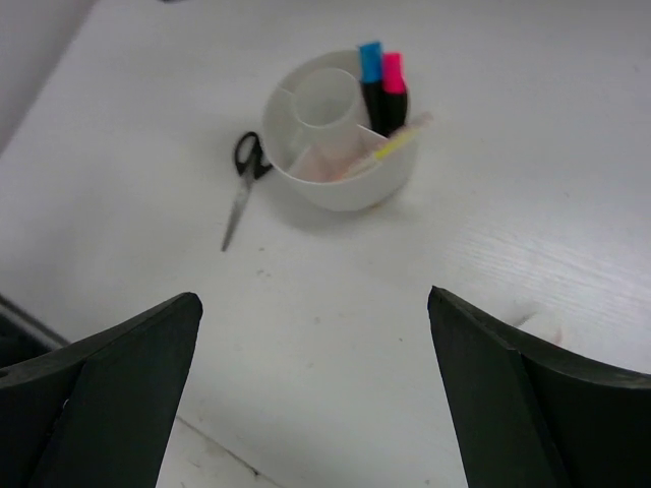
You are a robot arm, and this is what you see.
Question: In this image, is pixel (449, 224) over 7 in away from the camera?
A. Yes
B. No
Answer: A

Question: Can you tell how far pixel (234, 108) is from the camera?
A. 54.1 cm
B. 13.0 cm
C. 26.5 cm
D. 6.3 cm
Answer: A

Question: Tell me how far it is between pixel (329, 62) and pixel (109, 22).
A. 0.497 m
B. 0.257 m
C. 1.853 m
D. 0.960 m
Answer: A

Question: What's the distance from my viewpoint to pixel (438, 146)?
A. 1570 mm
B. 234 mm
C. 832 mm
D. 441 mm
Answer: D

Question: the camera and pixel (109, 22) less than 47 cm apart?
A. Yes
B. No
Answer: B

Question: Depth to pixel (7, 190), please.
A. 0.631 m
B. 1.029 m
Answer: A

